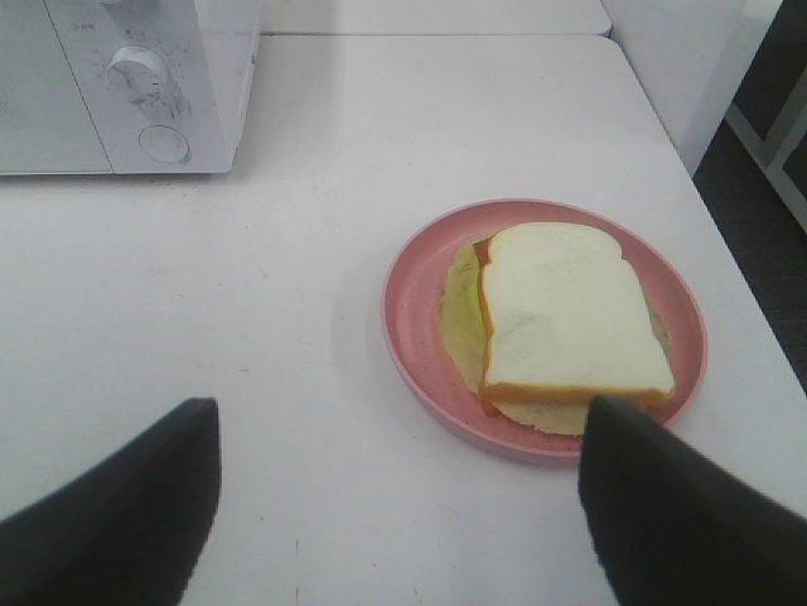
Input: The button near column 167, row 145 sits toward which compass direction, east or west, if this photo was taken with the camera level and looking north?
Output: west
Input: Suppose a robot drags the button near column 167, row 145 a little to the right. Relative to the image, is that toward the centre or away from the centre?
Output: toward the centre
